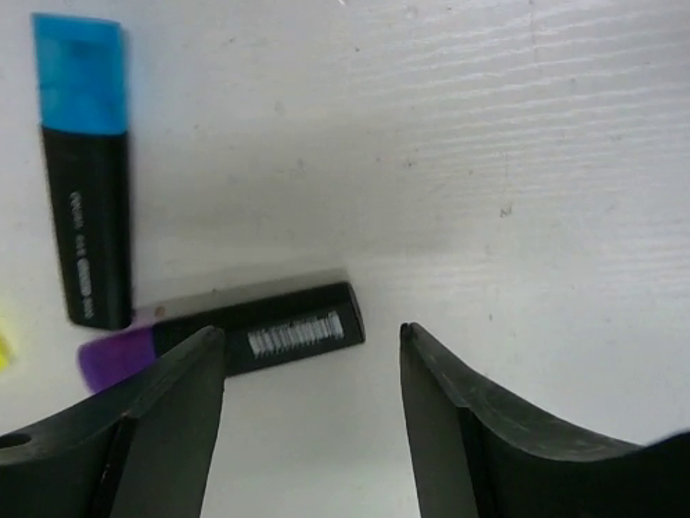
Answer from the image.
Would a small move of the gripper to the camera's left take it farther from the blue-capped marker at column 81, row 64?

no

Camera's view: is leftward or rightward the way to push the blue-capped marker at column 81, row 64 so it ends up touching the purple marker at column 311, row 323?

rightward

